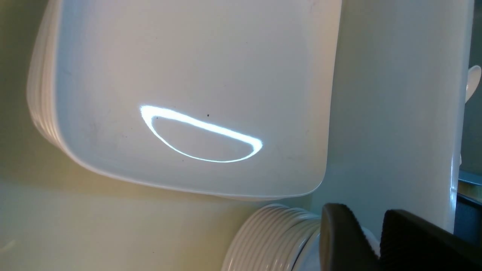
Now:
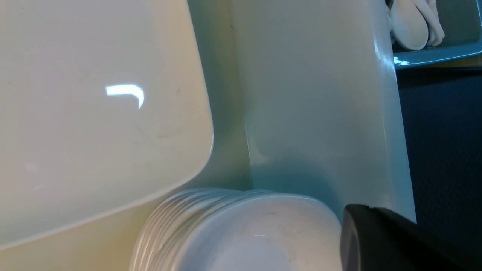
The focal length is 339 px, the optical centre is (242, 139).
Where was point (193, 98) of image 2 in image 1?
[317, 140]
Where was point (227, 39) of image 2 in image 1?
hidden
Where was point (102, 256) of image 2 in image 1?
[201, 232]
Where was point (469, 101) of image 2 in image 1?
[459, 221]
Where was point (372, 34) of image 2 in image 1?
[453, 142]
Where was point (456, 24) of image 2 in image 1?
[471, 158]
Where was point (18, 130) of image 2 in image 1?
[219, 117]
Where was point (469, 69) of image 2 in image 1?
[465, 196]
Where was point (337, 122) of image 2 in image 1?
[410, 192]
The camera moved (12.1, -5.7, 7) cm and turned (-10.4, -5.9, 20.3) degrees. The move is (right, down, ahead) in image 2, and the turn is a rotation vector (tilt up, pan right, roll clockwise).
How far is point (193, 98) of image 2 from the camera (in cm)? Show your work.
Same point in image 1: (317, 140)
Lens distortion: small
Corrected for the turn = (317, 140) rotated by (10.4, 5.9, -20.3) degrees = (340, 44)
Parallax in x = 340 - 193 = 147 px
Pixels from centre = 340 - 242 = 98 px
Depth = (focal length × move right - pixels from centre × move ahead) / parallax = (339 × 12.1 - 98 × 7) / 147 = (4101.9 - 686) / 147 = 3415.9 / 147 = 23.2 cm
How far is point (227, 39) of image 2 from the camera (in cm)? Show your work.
Same point in image 1: hidden, so can't triangulate
Depth by eye ≈ 32.1 cm
